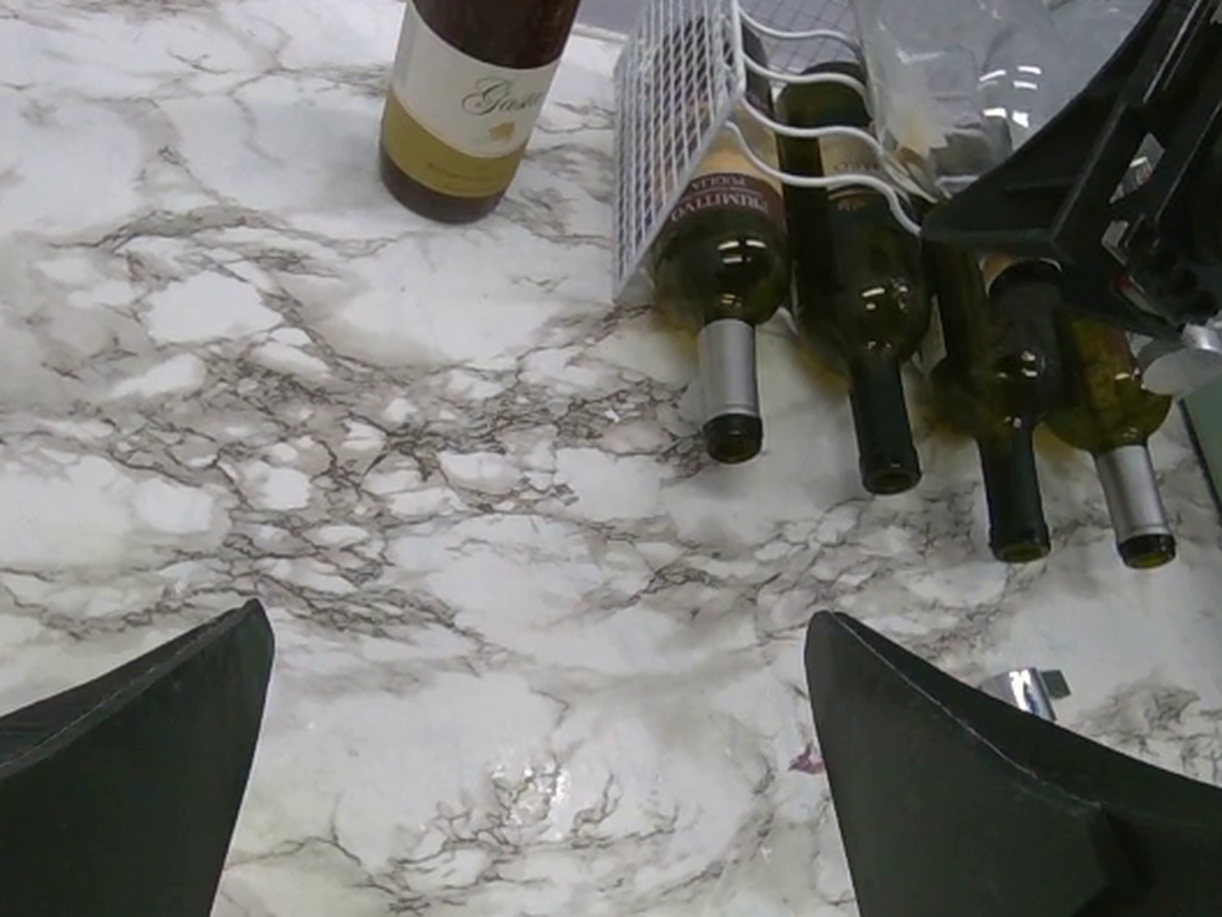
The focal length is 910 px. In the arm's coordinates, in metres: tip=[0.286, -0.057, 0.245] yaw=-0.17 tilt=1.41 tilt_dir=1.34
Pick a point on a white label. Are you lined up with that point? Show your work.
White label: pixel (481, 107)
Going straight down, the gripper lands at: (351, 862)
Error right in the image ≈ 0.008 m
Error up in the image ≈ 0.323 m
Image right, in the arm's axes = (cos(yaw), sin(yaw)) = (cos(-0.17), sin(-0.17)) = (0.986, -0.169)
Image up, in the arm's axes = (-sin(yaw), cos(yaw)) = (0.169, 0.986)
Move = error right × image right + error up × image up = 0.008 × (0.986, -0.169) + 0.323 × (0.169, 0.986) = (0.062, 0.317) m
New position = tip + move = (0.286, -0.057) + (0.062, 0.317) = (0.348, 0.260) m
Distance to move = √(0.062² + 0.317²) = 0.323 m
Lined up (within 0.02 m)? 0.323 ≥ 0.02, so no
